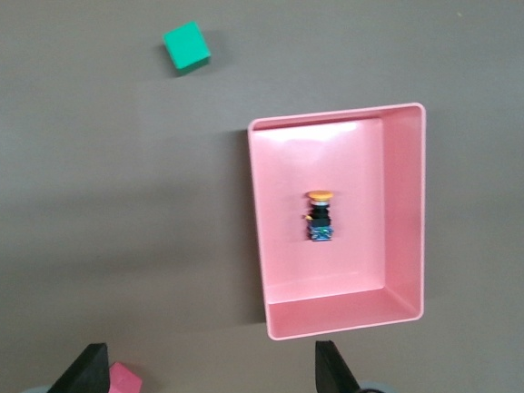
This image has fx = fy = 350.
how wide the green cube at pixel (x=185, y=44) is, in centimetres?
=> 5.1
